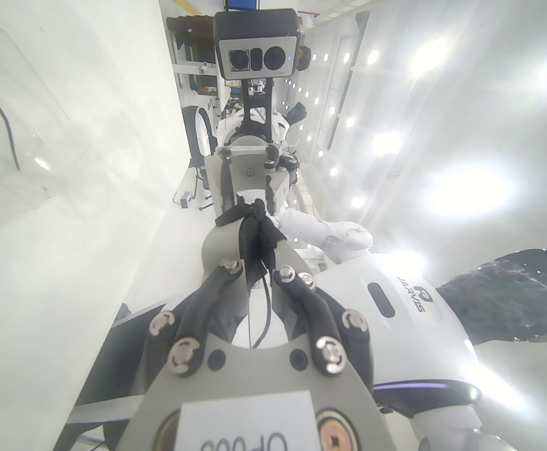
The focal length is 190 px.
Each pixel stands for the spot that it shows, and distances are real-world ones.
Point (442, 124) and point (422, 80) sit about 0.92 m from each other.
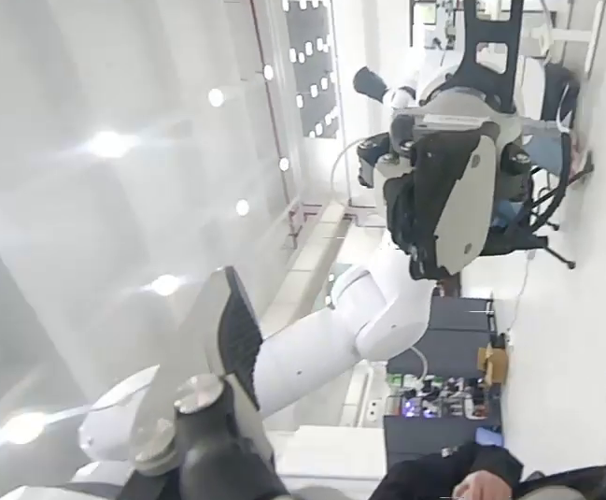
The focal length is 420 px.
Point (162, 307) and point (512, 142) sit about 5.99 m from each other.
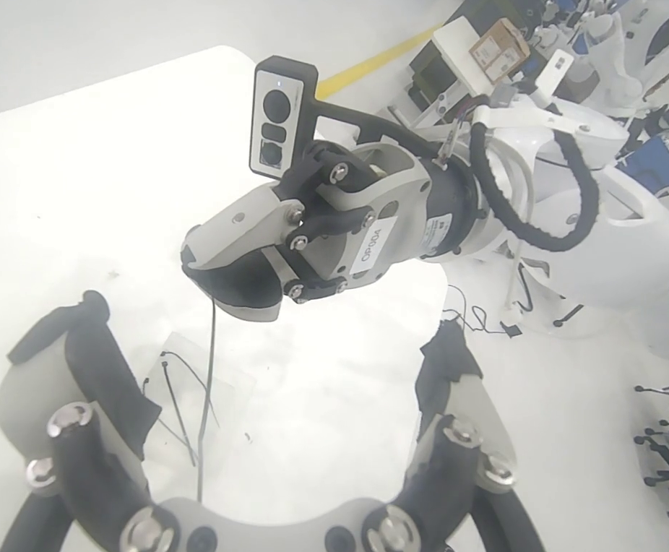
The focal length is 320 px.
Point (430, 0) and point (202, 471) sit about 5.53 m from each other.
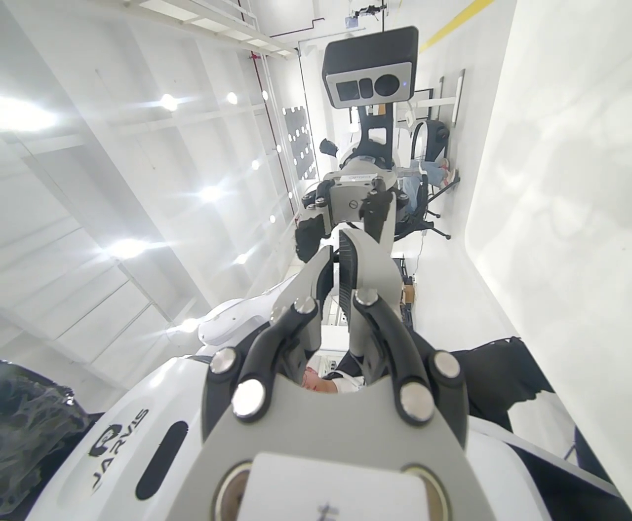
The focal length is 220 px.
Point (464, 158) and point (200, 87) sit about 4.82 m from each other.
